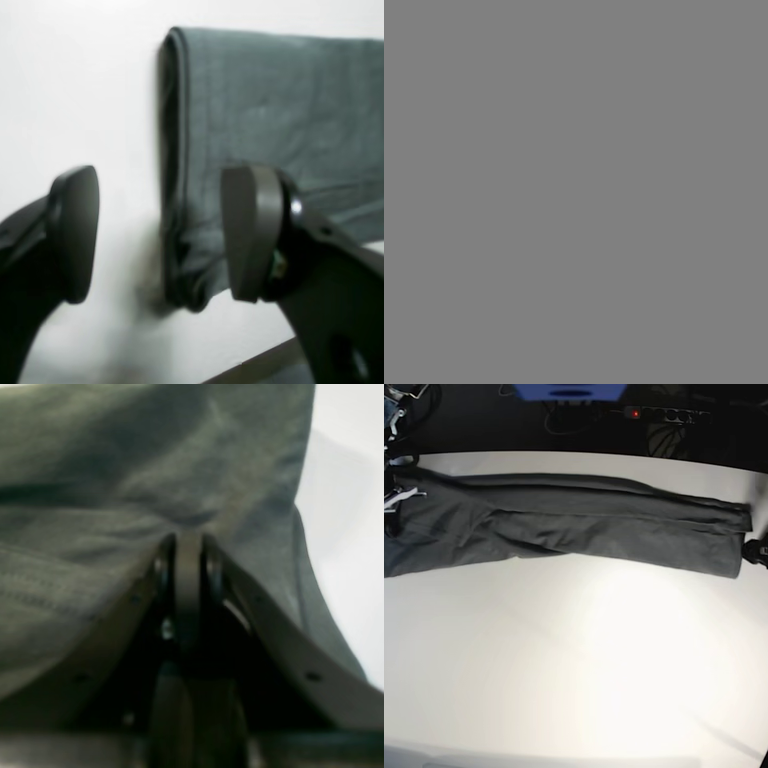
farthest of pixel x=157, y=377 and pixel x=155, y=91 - Pixel x=157, y=377.
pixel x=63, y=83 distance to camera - 12.8 cm.
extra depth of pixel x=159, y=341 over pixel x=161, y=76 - 4.5 cm.
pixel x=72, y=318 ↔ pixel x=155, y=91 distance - 11.9 cm.
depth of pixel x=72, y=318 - 16.4 cm.
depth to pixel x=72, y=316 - 16.3 cm.
